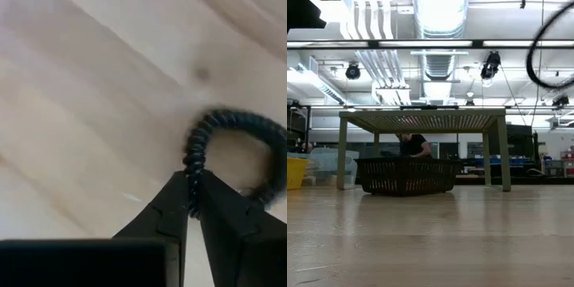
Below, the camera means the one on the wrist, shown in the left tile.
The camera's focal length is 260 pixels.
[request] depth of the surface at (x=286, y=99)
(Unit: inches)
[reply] 4.0
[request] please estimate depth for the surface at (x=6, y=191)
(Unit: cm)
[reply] 15.3
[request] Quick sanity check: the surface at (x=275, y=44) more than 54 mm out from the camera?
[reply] Yes
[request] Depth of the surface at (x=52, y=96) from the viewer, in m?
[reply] 0.131
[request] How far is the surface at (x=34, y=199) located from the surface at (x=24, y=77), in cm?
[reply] 6.5
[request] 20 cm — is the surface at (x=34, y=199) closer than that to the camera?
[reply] Yes
